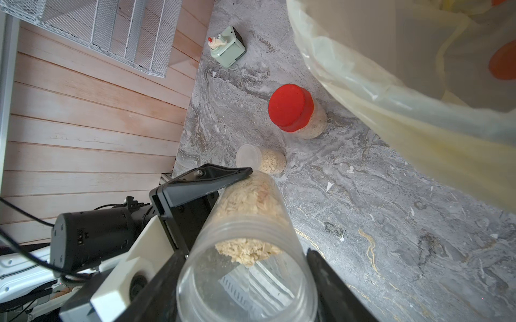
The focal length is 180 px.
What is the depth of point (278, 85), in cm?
45.1
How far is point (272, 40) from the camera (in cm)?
47.0
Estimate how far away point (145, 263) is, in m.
0.128
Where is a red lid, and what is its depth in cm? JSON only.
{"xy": [291, 102], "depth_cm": 28.3}
